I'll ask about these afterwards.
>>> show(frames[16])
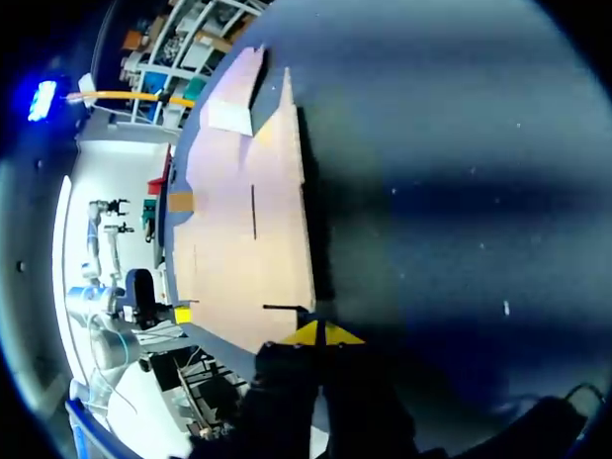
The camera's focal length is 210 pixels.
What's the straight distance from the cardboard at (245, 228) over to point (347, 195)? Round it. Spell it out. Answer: Ten centimetres
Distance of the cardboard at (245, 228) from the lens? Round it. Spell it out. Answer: Sixteen centimetres
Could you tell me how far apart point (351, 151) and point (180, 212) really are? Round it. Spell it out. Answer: Forty-four centimetres
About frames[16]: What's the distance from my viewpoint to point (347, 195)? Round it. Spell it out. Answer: Nine centimetres
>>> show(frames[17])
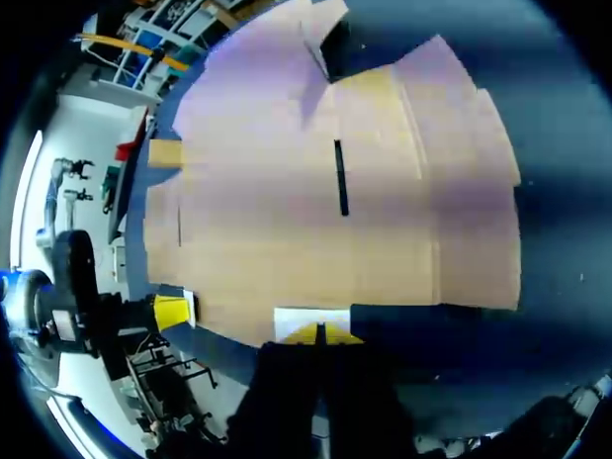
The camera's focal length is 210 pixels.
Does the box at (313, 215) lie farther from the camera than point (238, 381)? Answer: No
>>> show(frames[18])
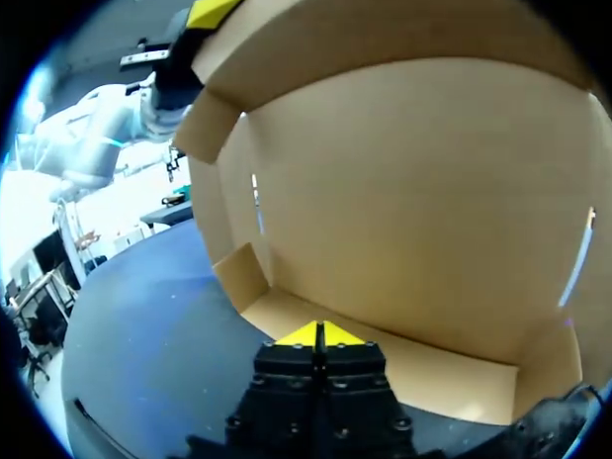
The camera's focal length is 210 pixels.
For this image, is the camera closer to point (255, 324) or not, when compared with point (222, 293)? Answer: Yes
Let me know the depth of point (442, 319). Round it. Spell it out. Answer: Eight centimetres
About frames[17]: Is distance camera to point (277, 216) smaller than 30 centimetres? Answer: Yes
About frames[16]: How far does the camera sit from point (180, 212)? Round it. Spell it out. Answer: Forty-one centimetres
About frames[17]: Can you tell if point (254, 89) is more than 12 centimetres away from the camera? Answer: Yes
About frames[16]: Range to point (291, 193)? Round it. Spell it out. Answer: Eleven centimetres
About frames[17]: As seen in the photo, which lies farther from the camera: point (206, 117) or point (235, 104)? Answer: Point (206, 117)
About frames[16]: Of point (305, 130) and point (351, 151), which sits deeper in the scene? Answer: Point (305, 130)
